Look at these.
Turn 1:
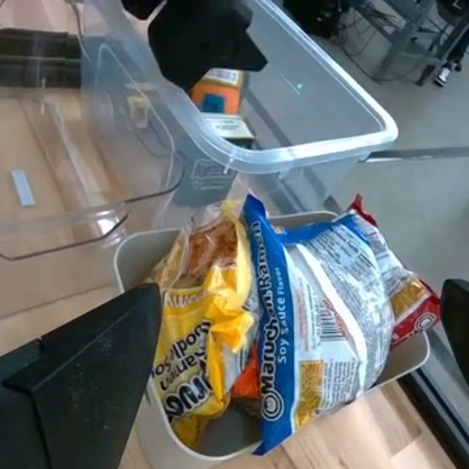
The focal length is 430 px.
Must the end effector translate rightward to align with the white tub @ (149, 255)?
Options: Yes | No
No
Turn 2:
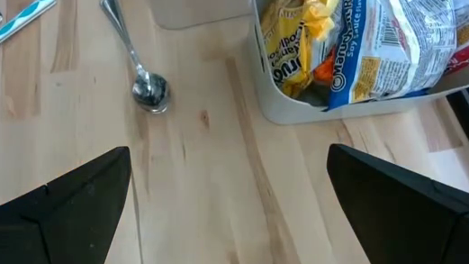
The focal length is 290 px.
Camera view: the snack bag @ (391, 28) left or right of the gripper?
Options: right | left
right
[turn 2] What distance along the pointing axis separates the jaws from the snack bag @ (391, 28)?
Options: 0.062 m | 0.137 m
0.137 m
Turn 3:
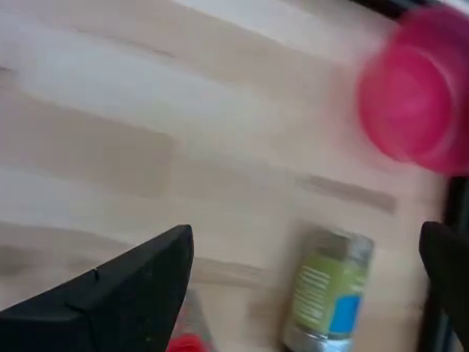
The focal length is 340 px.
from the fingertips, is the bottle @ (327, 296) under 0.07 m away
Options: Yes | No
No
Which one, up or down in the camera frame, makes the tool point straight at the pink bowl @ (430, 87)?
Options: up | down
up
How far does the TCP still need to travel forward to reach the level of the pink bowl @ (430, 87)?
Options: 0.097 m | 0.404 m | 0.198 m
0.198 m
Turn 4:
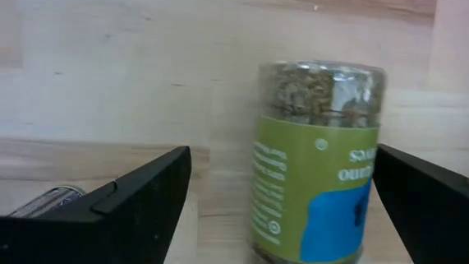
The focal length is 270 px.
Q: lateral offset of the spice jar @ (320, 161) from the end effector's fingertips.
0.008 m right.
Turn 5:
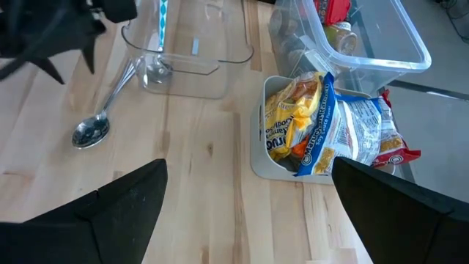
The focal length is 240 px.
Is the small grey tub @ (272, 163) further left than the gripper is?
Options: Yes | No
No
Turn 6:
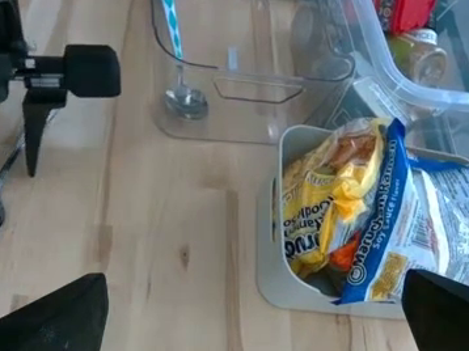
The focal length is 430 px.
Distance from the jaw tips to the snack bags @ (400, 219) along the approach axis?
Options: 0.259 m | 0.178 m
0.178 m
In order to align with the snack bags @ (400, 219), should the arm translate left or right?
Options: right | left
right
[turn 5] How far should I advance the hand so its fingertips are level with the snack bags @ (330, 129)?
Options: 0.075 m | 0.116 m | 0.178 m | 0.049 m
0.178 m
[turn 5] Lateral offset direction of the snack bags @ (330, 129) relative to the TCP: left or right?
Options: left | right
right
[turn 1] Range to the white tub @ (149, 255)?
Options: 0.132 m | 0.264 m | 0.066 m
0.264 m
